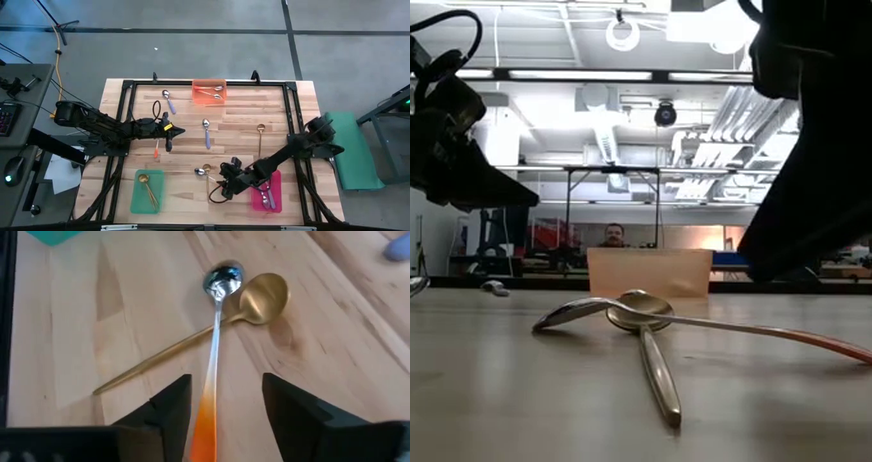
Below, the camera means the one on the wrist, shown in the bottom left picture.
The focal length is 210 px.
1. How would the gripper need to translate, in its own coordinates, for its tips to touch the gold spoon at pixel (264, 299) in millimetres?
32 mm right, 33 mm up and 67 mm forward from the fingertips.
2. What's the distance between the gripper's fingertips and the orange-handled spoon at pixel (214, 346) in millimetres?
The orange-handled spoon at pixel (214, 346) is 57 mm away.
